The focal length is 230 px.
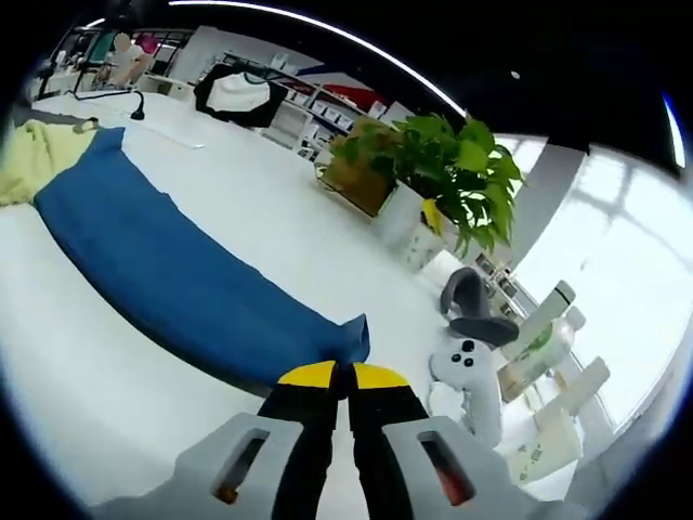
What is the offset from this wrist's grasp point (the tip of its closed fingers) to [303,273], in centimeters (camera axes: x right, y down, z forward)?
(-5.1, -4.1, 9.5)

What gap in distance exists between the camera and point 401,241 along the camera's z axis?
46.7cm

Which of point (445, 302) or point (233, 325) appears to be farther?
point (445, 302)

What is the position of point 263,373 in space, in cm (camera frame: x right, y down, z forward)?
(-4.3, 6.2, 10.7)

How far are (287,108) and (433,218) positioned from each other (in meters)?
2.12

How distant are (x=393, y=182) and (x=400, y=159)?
0.232ft

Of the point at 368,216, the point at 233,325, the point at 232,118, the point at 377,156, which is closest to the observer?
the point at 233,325

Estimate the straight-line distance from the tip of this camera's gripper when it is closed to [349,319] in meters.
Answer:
0.08

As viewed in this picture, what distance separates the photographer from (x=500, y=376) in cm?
25.4

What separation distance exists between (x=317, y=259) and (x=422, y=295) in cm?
20.7

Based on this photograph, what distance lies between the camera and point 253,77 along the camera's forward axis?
2.576 ft

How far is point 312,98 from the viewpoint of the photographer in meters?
3.91

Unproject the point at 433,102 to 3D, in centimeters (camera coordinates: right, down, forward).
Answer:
(190.8, -333.2, 374.3)

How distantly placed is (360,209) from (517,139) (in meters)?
3.33

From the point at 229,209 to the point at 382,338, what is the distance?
215 mm

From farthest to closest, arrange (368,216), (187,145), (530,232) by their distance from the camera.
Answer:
(530,232), (368,216), (187,145)

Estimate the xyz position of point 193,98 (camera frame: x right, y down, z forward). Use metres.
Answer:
(-0.718, -0.769, 0.703)

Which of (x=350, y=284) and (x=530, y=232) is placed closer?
(x=350, y=284)

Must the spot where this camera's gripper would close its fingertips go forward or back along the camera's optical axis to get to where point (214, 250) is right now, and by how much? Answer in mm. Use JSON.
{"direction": "forward", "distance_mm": 21}

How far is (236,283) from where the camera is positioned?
140 millimetres

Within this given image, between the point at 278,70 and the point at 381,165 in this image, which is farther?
the point at 278,70

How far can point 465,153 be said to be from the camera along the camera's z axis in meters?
0.33

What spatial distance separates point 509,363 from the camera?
0.26 metres

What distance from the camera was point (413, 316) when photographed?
0.28 m

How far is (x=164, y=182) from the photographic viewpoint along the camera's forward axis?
189 millimetres

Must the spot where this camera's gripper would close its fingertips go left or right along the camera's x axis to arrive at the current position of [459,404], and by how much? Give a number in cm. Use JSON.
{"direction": "right", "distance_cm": 9.2}

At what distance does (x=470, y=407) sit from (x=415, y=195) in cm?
39.6
